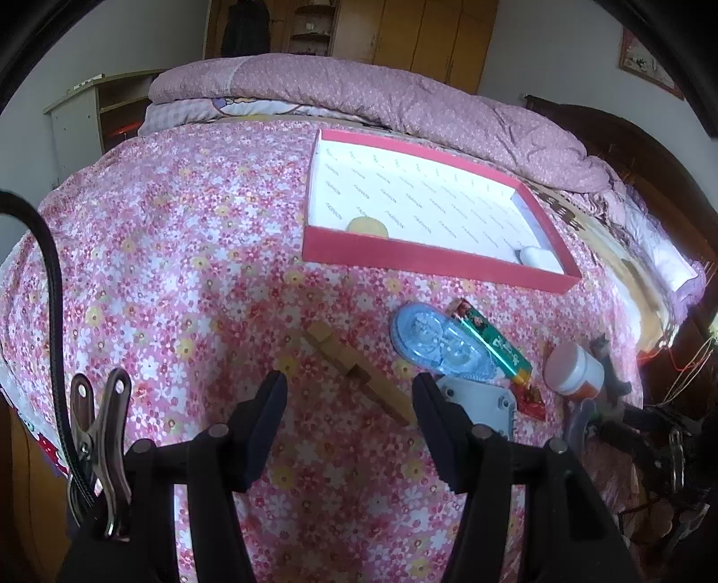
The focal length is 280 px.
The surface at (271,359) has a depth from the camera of 146 millimeters.
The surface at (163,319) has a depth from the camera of 143 millimeters.
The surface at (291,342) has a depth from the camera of 154 millimeters.
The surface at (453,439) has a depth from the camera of 71 millimeters.
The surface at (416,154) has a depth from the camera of 279 millimeters.
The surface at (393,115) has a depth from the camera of 607 millimeters.
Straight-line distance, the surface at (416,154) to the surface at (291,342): 260 millimeters.
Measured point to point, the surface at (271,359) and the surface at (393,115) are 735 millimeters apart.
